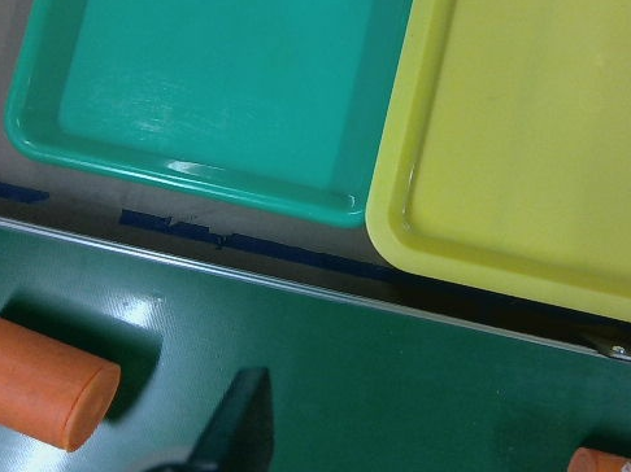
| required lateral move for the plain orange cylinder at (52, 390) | Left. |
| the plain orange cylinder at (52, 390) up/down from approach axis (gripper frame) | 7.3 centimetres down. |
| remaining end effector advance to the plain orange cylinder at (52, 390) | 13.4 centimetres. |
